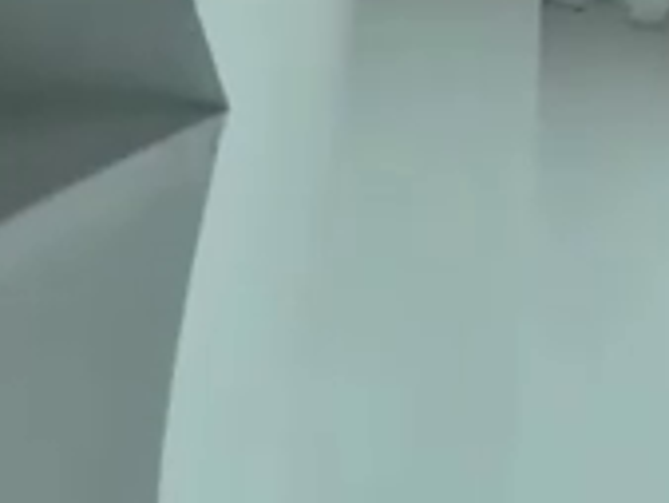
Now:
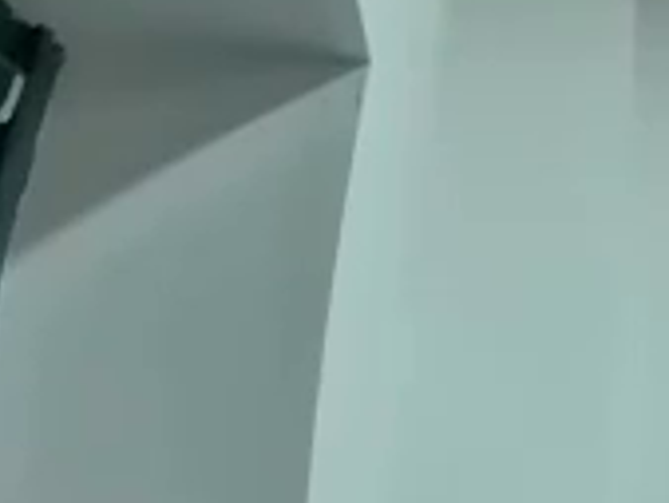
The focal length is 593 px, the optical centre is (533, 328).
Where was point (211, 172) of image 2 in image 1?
[56, 226]
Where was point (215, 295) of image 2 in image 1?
[54, 361]
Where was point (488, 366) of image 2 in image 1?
[384, 428]
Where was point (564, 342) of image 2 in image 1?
[463, 402]
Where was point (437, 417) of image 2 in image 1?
[330, 484]
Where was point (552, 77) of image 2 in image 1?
[453, 129]
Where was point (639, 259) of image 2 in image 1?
[543, 314]
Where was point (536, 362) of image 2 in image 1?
[434, 423]
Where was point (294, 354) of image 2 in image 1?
[136, 429]
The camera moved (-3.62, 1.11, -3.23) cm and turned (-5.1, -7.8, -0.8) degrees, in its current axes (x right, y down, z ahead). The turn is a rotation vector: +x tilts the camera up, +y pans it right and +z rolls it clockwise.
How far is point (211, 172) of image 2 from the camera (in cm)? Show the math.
Match in image 1: (56, 226)
Lens distortion: too large to triangulate
Estimated depth ≈ 41.4 cm
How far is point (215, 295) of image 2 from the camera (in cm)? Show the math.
Match in image 1: (54, 361)
Lens distortion: too large to triangulate
Estimated depth ≈ 40.2 cm
